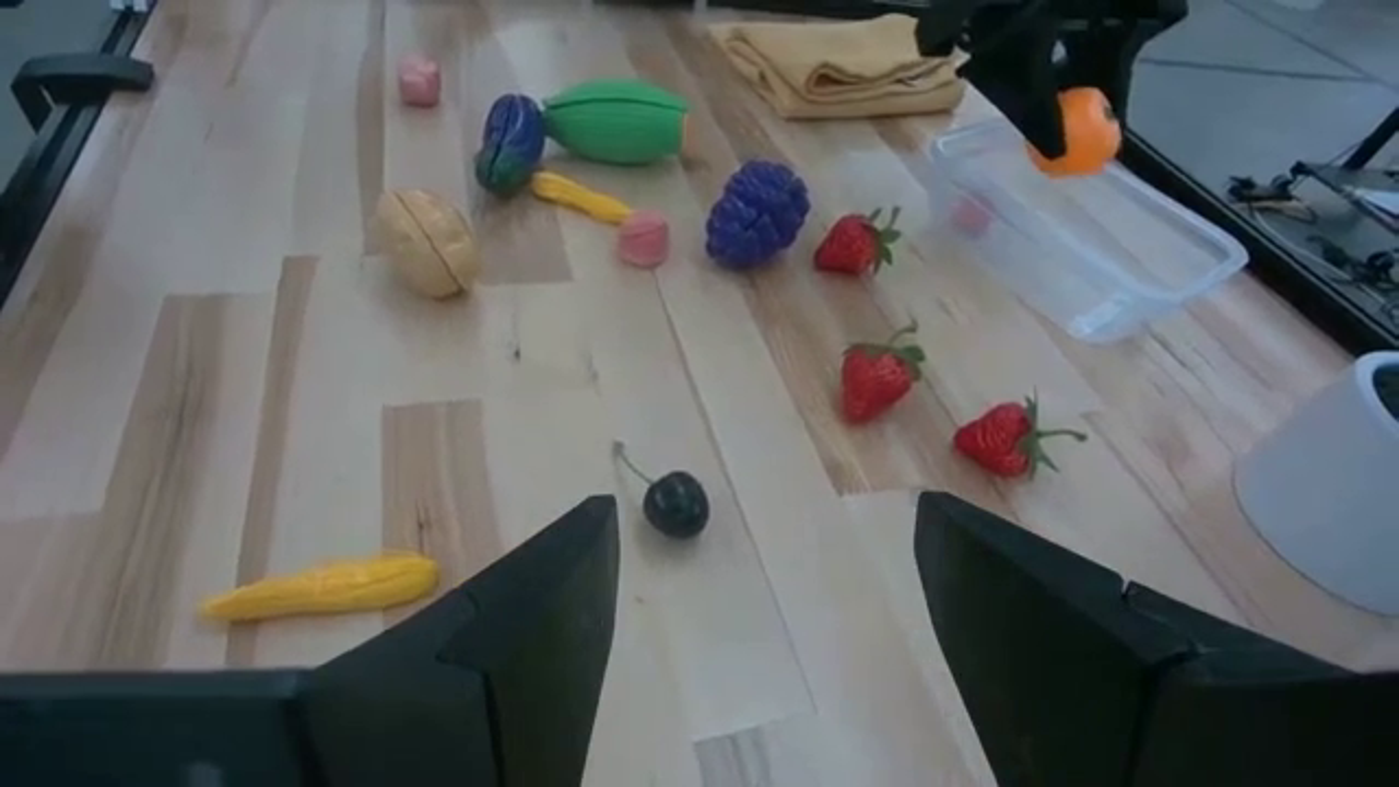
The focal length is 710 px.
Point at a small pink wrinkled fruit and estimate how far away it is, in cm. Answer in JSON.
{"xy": [643, 232], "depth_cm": 37.3}
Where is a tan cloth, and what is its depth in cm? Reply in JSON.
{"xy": [833, 68], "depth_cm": 52.9}
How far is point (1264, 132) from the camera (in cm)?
317.2
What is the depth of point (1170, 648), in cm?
6.1
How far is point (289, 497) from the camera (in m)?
0.25
